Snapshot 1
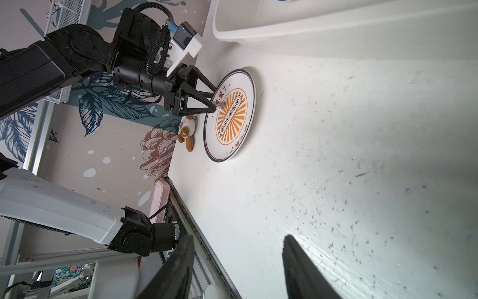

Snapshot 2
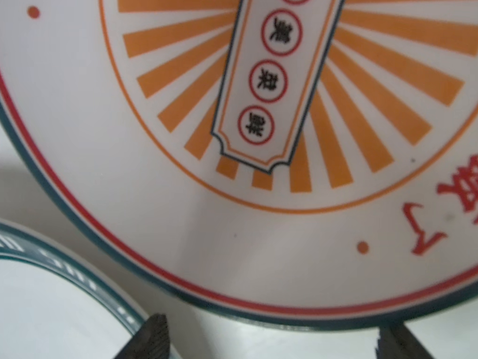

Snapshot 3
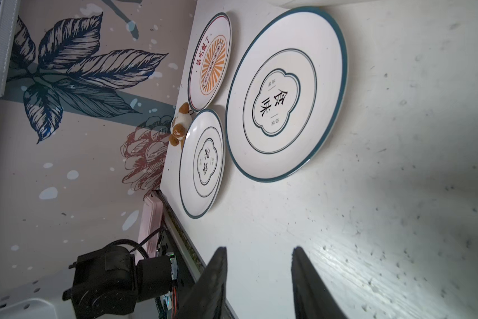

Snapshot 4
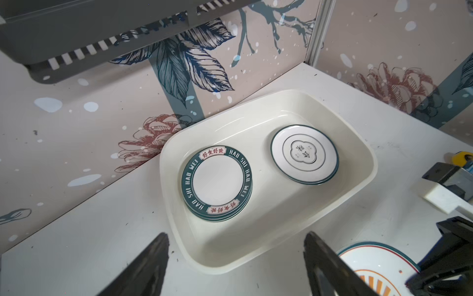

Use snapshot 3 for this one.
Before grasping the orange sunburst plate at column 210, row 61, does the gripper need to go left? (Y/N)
Y
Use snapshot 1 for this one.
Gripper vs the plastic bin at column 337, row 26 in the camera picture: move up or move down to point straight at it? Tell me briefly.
It has to go up to point at the plastic bin at column 337, row 26.
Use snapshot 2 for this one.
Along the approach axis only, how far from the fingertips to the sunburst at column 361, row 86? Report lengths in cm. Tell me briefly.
The sunburst at column 361, row 86 is 2 centimetres ahead.
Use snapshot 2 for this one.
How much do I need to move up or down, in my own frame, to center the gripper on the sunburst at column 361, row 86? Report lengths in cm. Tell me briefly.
Approximately 6 centimetres up.
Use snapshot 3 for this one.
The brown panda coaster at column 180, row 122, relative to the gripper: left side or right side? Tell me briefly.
My answer: left.
